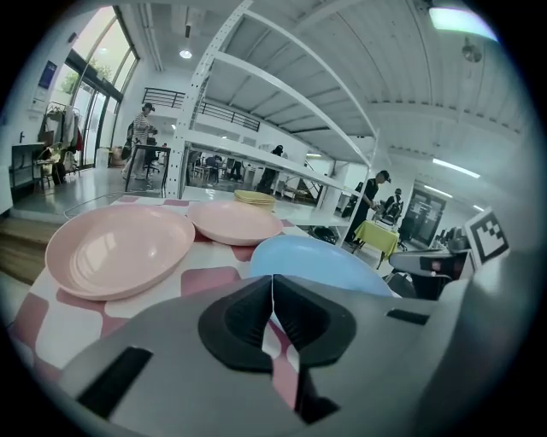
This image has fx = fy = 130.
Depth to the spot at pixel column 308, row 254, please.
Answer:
26.1 centimetres
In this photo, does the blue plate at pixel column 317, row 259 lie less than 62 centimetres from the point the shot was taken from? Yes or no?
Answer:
yes
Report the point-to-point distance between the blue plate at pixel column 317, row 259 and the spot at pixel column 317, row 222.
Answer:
99.8 centimetres
